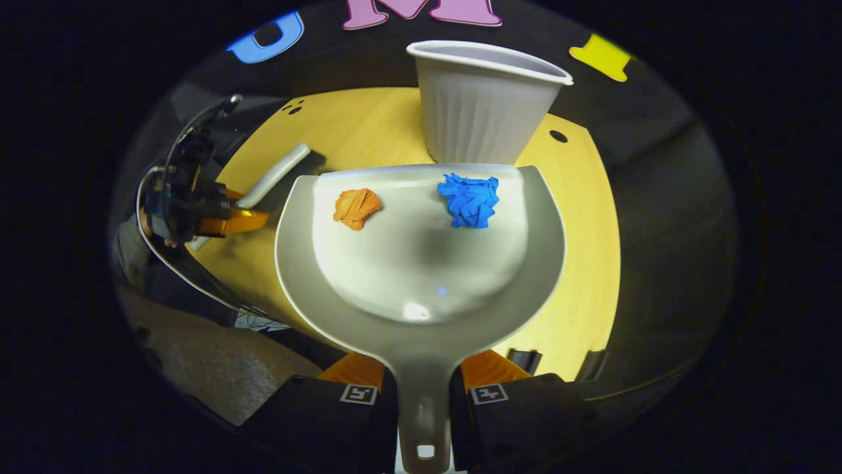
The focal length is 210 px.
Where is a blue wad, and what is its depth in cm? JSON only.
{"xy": [470, 199], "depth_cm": 16.1}
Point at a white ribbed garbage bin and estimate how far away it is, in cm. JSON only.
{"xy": [483, 108], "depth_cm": 16.7}
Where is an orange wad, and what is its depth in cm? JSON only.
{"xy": [356, 207], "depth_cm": 16.4}
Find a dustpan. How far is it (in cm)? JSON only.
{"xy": [421, 309], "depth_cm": 14.9}
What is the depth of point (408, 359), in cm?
9.7
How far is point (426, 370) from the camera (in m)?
0.089
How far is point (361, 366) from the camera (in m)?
0.092
